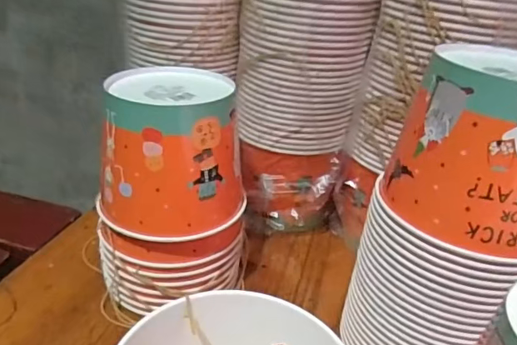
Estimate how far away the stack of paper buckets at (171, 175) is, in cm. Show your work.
Edges: (149, 66), (147, 312)
Physical size ≈ 26.7 cm
Apparent size = √((149 - 147)² + (312 - 66)²) = 246 px
Focal length ≈ 470 px
Distance from the camera = focal length × physical size / apparent size = 470 × 26.7 / 246 = 51.0 cm
